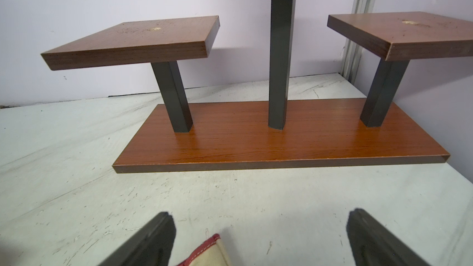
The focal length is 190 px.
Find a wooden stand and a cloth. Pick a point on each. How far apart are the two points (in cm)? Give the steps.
Wooden stand: pixel (283, 138), depth ≈ 28.9 cm
Cloth: pixel (206, 259), depth ≈ 16.5 cm
Difference in the image plane ≈ 12.0 cm
Depth difference = 28.9 - 16.5 = 12.4 cm
Total distance = sqrt(difference in the image plane^2 + depth difference^2) = sqrt(12.0^2 + 12.4^2) = 17.3 cm
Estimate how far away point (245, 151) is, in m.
0.270
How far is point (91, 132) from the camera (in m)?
0.338
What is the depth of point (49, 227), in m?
0.207
